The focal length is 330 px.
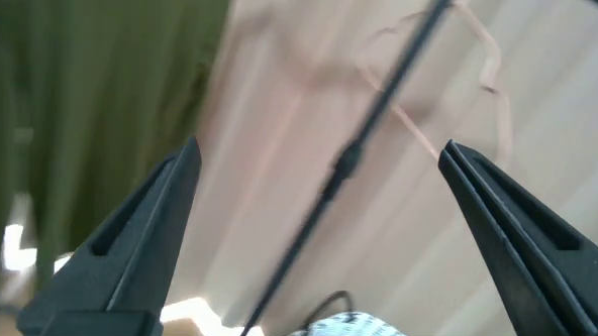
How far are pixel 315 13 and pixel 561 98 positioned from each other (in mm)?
534

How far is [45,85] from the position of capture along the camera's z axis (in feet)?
1.225

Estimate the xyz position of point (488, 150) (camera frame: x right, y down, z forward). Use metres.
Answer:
(0.430, -0.039, 0.739)

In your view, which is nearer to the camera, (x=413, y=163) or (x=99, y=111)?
(x=99, y=111)

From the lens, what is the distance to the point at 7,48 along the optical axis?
32.5cm

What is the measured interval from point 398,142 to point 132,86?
54.2 cm

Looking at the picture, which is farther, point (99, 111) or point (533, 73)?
point (533, 73)

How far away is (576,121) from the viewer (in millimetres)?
693

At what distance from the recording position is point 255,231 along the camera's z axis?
90.3 centimetres

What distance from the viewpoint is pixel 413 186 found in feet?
2.617

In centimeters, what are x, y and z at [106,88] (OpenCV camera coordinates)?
(-26.5, -11.0, 45.2)

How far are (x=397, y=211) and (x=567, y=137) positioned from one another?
1.318 feet

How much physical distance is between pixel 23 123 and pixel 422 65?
0.649 m

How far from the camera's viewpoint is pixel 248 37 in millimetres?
636

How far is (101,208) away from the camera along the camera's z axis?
575 millimetres

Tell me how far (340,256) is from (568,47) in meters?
0.695

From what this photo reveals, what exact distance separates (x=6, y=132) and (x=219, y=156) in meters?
0.441

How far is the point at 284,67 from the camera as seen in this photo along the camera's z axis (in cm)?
67.1

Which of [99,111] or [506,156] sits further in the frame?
[506,156]

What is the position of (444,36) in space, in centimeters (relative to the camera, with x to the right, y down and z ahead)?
(27.8, -25.0, 62.0)

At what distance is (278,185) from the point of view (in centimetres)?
82.2
